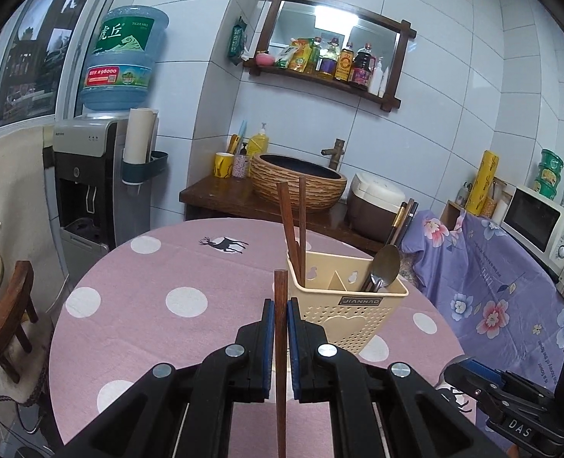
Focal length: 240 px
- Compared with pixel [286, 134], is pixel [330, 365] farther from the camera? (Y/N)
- N
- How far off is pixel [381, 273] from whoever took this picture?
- roughly 28 cm
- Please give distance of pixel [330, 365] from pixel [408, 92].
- roughly 132 cm
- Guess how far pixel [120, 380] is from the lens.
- roughly 19 cm
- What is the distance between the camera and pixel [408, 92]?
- roughly 94 cm
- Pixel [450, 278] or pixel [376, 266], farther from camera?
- pixel [450, 278]
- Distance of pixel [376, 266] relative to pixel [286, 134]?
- roughly 98 cm
